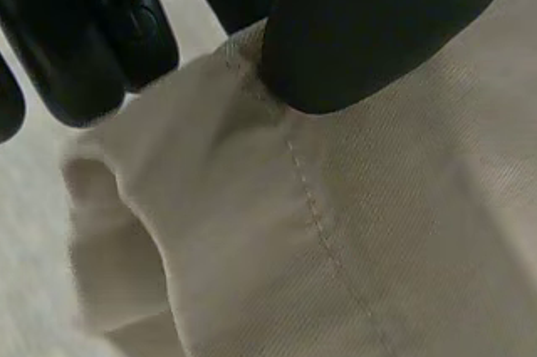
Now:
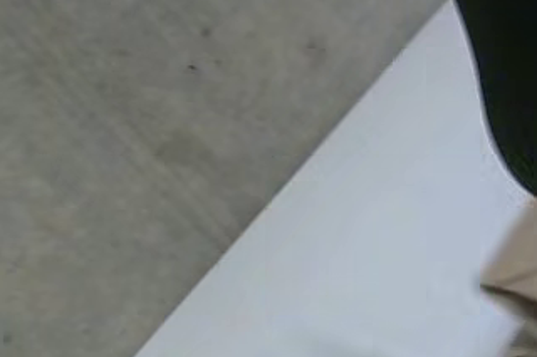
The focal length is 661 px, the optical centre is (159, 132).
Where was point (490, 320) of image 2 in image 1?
out of view
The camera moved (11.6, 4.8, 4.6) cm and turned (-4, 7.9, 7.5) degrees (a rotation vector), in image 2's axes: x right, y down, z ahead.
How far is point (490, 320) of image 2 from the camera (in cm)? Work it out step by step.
Match in image 1: out of view, so can't triangulate
Depth ≈ 30.9 cm
